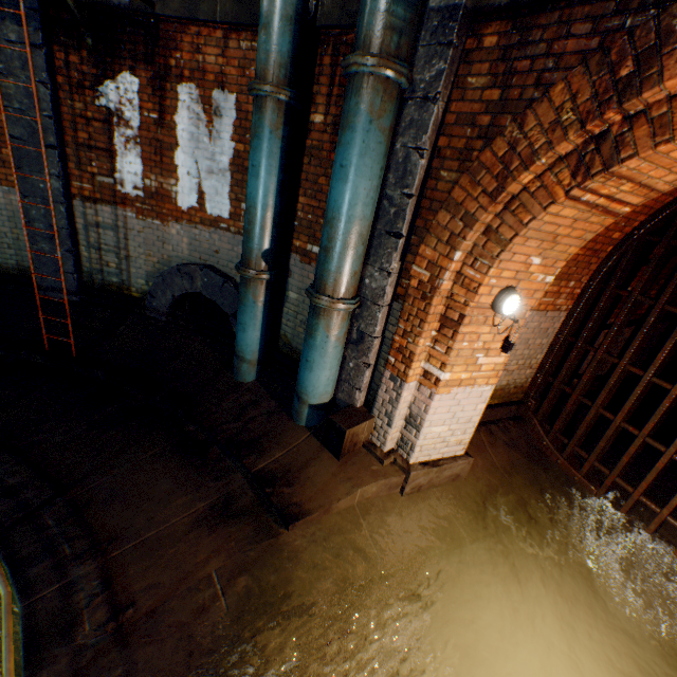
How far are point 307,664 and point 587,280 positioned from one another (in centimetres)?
552

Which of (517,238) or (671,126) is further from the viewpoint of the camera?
(517,238)

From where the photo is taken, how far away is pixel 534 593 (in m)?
3.54

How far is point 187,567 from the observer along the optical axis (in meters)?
2.95

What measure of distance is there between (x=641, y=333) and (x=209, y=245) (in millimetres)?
6125

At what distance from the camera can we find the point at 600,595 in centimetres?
367

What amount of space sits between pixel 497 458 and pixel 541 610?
1.90m

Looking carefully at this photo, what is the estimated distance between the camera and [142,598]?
2.69 meters

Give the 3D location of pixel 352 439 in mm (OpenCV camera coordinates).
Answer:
(171, 1212, 4062)

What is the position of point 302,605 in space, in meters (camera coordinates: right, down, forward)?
(-0.32, 2.31, 2.93)

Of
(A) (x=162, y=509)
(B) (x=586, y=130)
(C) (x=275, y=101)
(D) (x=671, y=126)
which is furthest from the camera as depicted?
(C) (x=275, y=101)

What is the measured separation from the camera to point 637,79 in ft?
6.60

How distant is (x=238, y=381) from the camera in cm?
512

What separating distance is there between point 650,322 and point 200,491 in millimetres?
5713

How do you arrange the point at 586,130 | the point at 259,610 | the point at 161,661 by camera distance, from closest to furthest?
the point at 586,130 → the point at 161,661 → the point at 259,610

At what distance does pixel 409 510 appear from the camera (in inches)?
157

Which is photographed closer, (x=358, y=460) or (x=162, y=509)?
(x=162, y=509)

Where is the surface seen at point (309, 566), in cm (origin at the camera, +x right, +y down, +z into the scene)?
(-28, 216, 321)

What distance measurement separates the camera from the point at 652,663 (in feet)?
10.4

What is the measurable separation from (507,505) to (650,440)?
197cm

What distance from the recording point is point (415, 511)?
3.99m

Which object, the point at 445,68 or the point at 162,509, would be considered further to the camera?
the point at 162,509

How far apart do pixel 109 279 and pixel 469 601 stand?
22.9 ft
